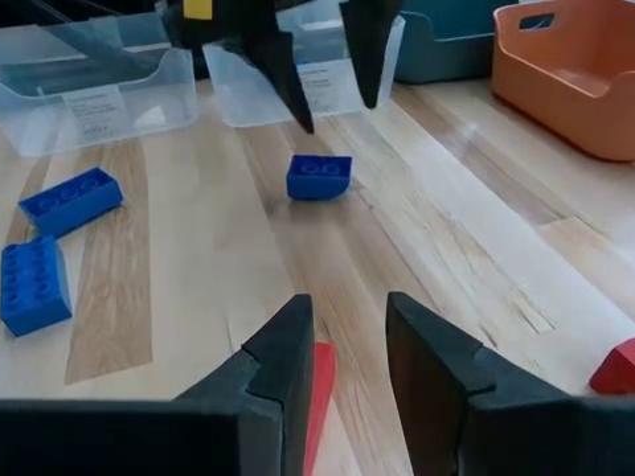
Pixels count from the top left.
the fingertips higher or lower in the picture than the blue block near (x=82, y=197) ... lower
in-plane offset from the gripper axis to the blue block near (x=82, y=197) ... left 17.6 centimetres and down 2.5 centimetres
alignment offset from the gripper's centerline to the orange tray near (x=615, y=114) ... right 22.8 centimetres and up 3.2 centimetres
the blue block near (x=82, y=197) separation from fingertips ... 27.6 centimetres
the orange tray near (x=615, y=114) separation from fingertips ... 33.8 centimetres
